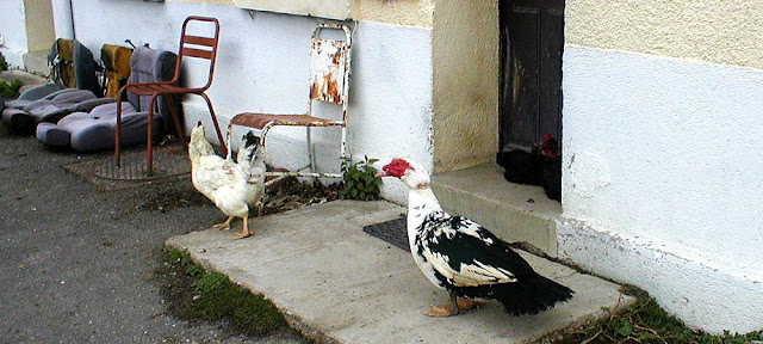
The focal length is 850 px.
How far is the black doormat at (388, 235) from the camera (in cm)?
531.6
